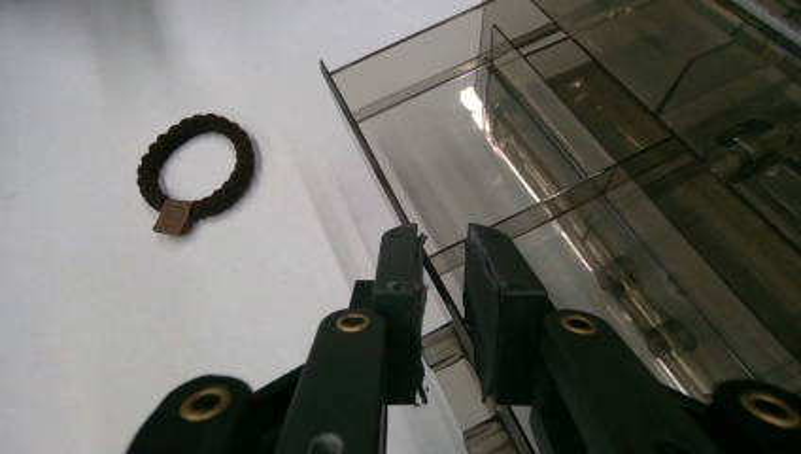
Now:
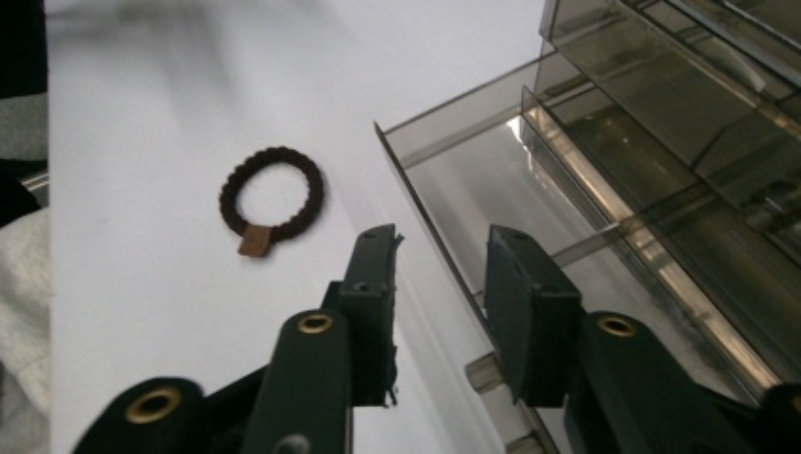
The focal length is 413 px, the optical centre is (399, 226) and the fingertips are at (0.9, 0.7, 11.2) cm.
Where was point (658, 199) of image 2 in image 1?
[617, 161]
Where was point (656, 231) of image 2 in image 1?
[611, 198]
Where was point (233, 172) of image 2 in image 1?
[155, 142]
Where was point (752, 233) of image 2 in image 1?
[717, 183]
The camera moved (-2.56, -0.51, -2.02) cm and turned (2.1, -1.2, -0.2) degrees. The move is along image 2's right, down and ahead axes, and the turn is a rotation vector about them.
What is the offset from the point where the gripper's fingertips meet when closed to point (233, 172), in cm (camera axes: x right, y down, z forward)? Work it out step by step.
In image 1: (155, 142)
Lens distortion: small
Corrected for the turn = (155, 142) rotated by (-2.1, 1.2, 0.2) degrees = (168, 158)
Disparity in x = 168 - 233 = -65 px
Pixels from centre = 168 - 399 = -231 px
Depth = (focal length × move right - pixels from centre × move ahead) / disparity = (413 × (-2.56) - (-231) × (-2.02)) / (-65) = (-1057.28 - 466.62) / (-65) = -1523.9 / (-65) = 23.4 cm
Right of the camera = (x - centre x) × depth / focal length = (233 - 399) × 23.4 / 413 = -9.4 cm
Down from the camera = (y - centre y) × depth / focal length = (172 - 226) × 23.4 / 413 = -3.1 cm
From the fingertips = (right, down, depth) - fingertips = (-9.4, -3.1, 23.4) - (0.9, 0.7, 11.2) = (-10.3, -3.8, 12.2) cm
Would closing now pinch that exact spot? no
